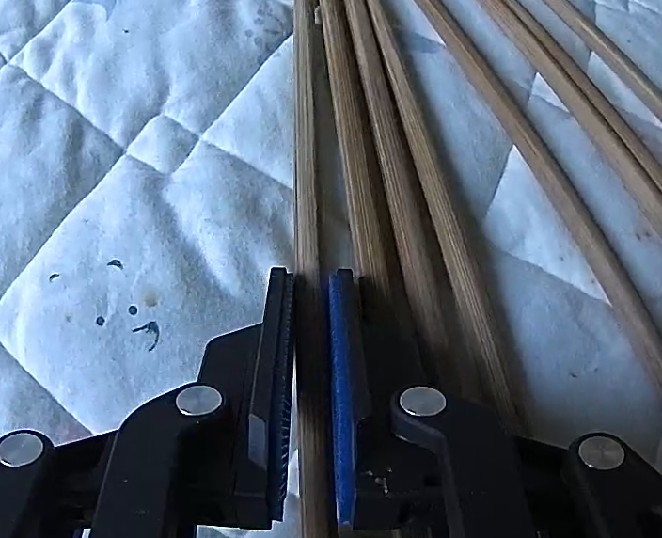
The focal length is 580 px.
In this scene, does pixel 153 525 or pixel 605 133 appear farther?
pixel 605 133

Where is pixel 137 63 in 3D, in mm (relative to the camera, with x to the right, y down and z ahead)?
(-60, -61, 163)

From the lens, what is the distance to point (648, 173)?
15.5cm

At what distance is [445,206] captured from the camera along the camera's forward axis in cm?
14.4

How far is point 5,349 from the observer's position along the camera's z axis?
120mm

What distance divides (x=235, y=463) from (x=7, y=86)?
5.70 inches

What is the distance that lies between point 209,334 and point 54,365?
0.037 m

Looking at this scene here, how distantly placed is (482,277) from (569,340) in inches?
1.07

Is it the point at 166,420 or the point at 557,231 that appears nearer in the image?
the point at 166,420

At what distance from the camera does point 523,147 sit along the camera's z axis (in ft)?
0.520

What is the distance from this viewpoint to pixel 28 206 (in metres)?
0.138

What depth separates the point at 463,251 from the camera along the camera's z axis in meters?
0.139

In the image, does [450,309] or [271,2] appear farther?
[271,2]

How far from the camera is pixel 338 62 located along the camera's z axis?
166mm

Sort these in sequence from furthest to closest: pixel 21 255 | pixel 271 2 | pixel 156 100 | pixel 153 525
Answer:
pixel 271 2 → pixel 156 100 → pixel 21 255 → pixel 153 525

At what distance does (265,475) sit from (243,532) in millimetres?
46

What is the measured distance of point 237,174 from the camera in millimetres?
148

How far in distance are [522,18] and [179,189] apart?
13.3 centimetres

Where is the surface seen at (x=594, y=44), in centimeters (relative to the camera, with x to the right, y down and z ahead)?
(9.8, -7.8, 18.6)

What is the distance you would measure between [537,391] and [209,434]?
0.080m

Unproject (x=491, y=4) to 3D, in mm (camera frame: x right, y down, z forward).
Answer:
(59, -92, 187)

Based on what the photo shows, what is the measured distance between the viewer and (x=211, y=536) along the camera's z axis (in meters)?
0.109

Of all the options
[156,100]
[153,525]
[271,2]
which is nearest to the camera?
[153,525]
